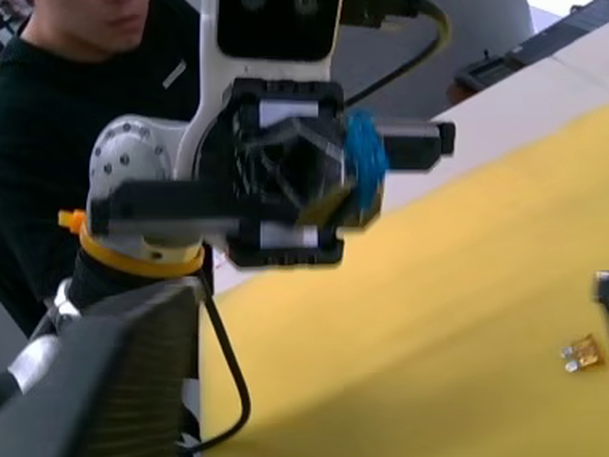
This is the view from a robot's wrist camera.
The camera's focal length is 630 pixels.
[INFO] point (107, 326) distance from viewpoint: 0.078m
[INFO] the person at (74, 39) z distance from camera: 0.851m
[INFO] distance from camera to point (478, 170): 0.521m
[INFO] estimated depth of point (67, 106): 0.856m
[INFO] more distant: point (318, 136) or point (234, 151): point (234, 151)
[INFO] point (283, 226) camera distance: 0.197m
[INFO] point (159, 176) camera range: 0.306m
